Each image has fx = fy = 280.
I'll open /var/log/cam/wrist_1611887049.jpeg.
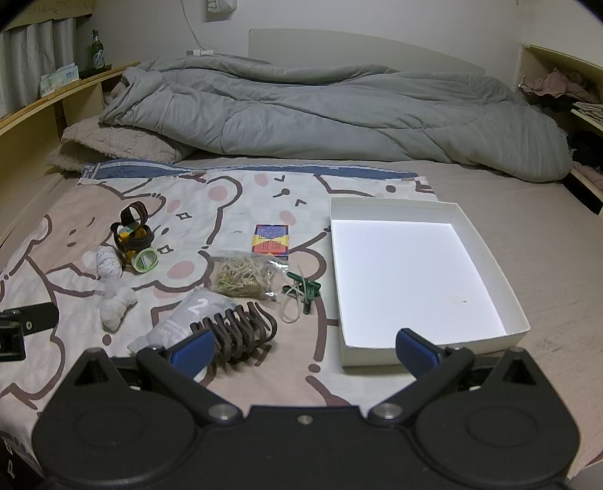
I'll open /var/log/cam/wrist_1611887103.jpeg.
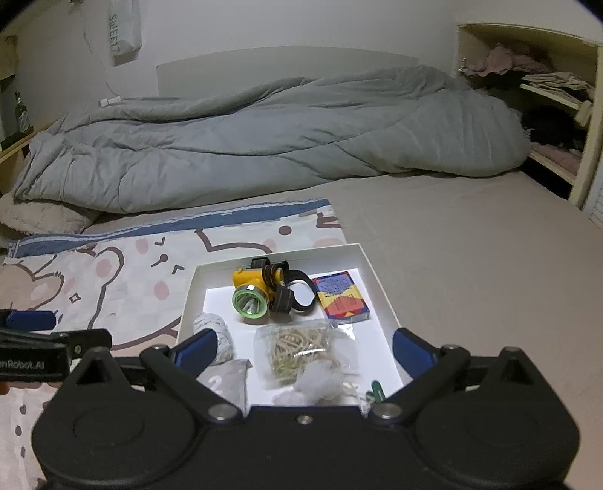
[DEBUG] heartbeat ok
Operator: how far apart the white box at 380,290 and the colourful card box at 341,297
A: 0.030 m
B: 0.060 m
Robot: B: 0.060 m
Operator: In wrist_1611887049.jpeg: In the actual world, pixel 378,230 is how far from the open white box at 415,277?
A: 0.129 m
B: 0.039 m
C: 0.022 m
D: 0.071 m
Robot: A: 0.129 m
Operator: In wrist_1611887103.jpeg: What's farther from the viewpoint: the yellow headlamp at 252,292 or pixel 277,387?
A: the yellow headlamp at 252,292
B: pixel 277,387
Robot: A: the yellow headlamp at 252,292
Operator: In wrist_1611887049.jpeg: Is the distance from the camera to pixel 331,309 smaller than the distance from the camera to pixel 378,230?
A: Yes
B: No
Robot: A: Yes
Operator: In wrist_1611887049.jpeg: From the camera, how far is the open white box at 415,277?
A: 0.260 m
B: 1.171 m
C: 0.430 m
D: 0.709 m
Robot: C: 0.430 m
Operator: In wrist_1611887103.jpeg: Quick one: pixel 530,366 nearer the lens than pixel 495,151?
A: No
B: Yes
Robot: B: Yes
